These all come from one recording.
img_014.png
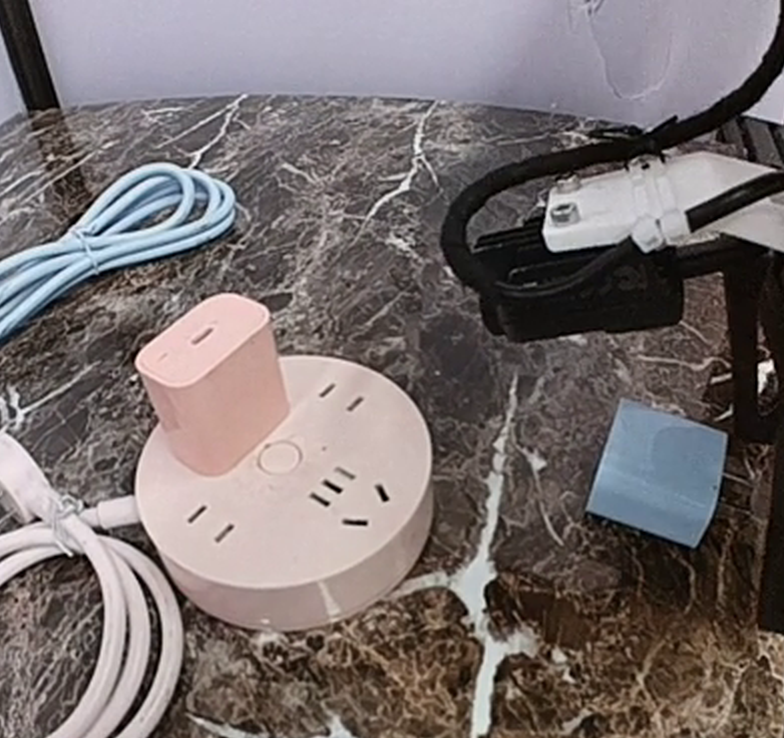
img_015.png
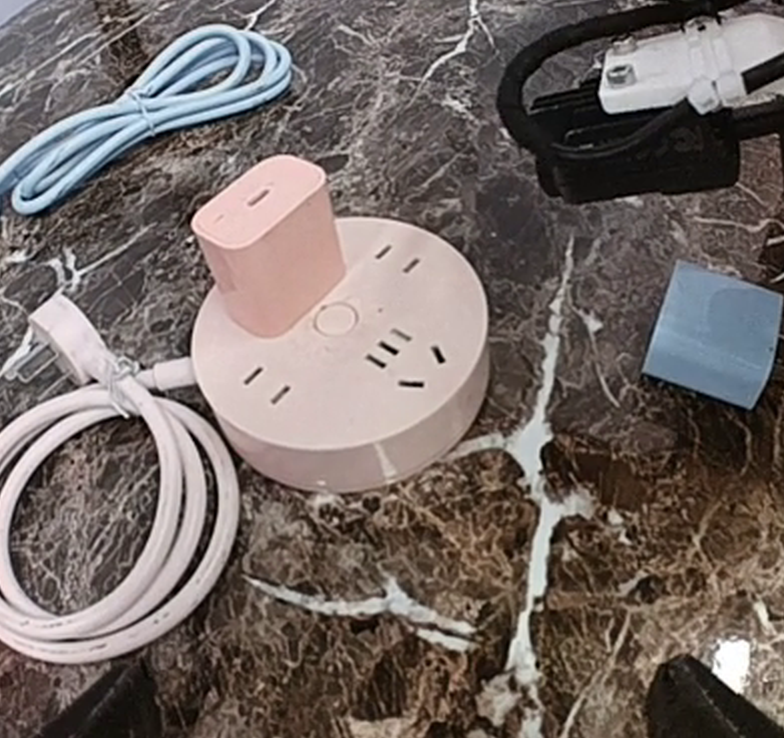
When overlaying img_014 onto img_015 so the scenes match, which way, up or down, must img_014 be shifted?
Up
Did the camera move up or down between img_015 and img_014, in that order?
Up
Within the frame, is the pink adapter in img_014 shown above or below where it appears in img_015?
Below
